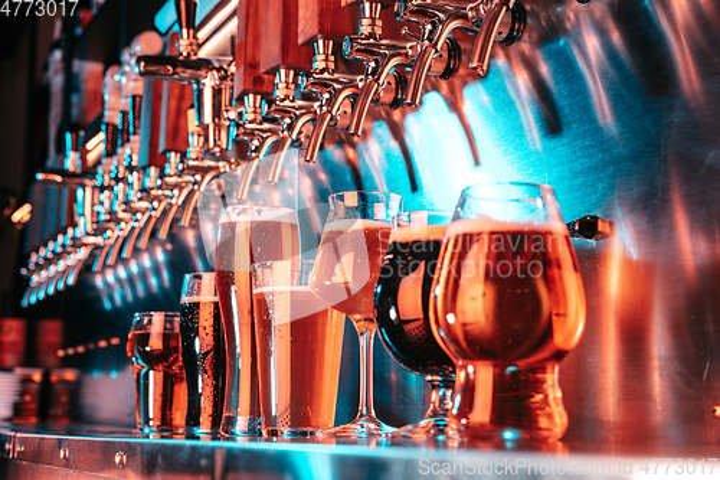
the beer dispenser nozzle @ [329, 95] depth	43.7 in
